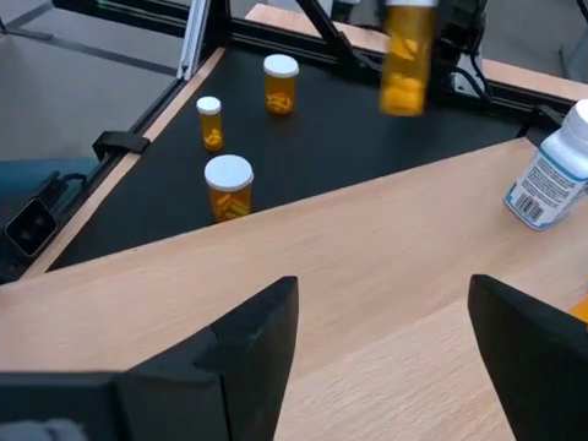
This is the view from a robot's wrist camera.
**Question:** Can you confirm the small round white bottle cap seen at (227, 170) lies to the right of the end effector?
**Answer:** no

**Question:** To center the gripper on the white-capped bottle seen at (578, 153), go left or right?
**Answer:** Right, that's it.

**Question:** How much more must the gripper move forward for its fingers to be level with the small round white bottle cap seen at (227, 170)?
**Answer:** Approximately 284 mm.

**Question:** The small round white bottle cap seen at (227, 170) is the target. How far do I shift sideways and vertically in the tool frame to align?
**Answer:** Shift 126 mm left and 34 mm down.

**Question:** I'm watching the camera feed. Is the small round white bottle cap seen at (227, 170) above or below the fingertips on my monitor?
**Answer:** The small round white bottle cap seen at (227, 170) appears above the fingertips in the frame.

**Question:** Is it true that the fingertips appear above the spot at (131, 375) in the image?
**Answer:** Yes.

